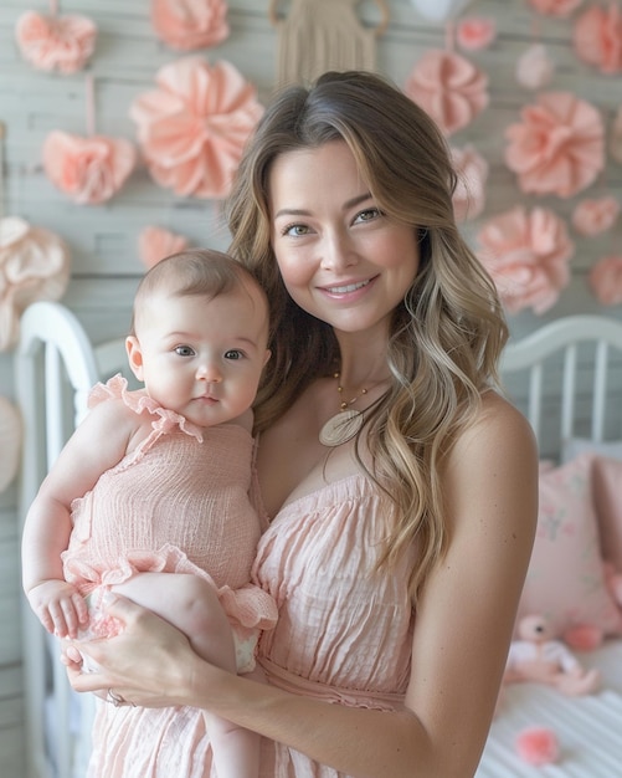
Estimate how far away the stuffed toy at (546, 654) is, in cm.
214.6
